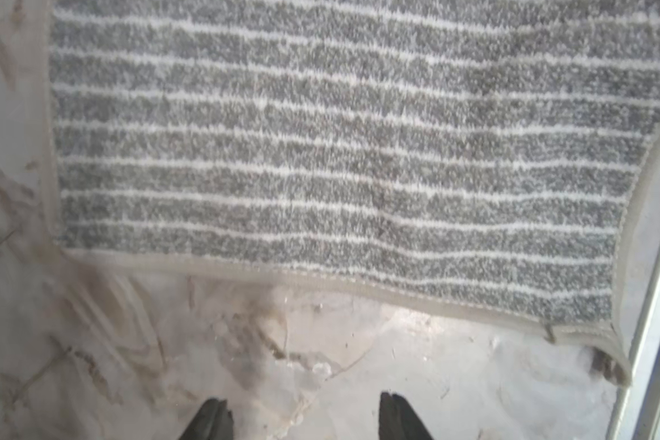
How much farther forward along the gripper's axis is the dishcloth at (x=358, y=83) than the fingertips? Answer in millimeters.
92 mm
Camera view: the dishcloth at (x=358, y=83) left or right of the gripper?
right
